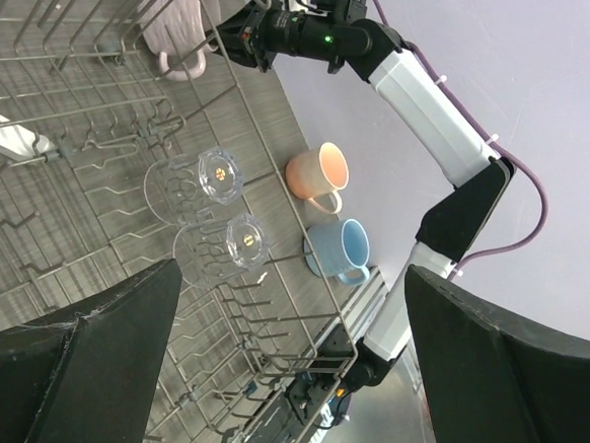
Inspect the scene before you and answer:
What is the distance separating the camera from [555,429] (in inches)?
2.55

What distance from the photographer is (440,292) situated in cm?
11.3

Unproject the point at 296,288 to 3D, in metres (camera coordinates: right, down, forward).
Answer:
(0.003, 0.118, 0.702)

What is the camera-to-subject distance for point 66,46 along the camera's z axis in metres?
0.480

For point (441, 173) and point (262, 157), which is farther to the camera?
point (441, 173)

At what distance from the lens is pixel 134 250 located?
1.603 ft

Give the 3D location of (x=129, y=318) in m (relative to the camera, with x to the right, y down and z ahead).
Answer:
(-0.044, 0.026, 0.105)

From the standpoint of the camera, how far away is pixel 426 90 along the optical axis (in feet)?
1.546

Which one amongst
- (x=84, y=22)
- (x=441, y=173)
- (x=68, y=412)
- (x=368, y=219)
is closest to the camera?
(x=68, y=412)

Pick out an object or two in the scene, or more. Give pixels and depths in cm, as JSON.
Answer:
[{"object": "peach mug", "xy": [316, 173], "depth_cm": 70.1}, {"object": "blue mug", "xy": [341, 251], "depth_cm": 69.6}]

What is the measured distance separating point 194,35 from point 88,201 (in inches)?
10.54

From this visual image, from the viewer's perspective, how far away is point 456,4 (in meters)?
0.649

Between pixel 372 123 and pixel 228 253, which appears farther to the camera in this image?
pixel 372 123

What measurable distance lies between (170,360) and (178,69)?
40.6cm

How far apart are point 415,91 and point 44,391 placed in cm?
48.6

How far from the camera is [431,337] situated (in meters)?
0.120

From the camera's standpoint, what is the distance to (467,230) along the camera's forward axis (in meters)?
0.487

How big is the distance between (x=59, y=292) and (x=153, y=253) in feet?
0.391
